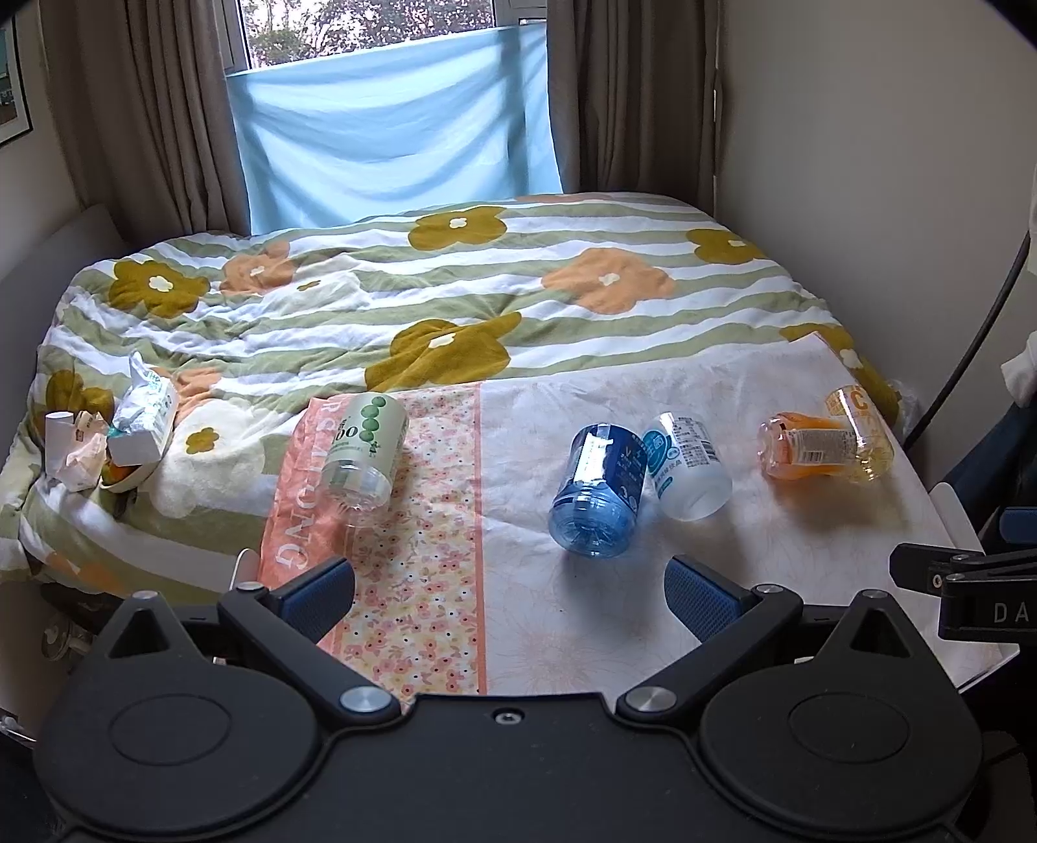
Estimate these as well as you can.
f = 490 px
What's farther from the viewpoint: the orange cup at <801, 448> or the floral quilt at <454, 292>?

the floral quilt

How broad is the green-dotted white cup at <363, 448>?

approximately 5.8 centimetres

What is the longest measurement of the green-dotted white cup at <363, 448>?

approximately 10.2 centimetres

Depth of the blue cup at <600, 490> from the viewer?

approximately 32.6 centimetres

please estimate depth for the green-dotted white cup at <363, 448>

approximately 37.5 centimetres

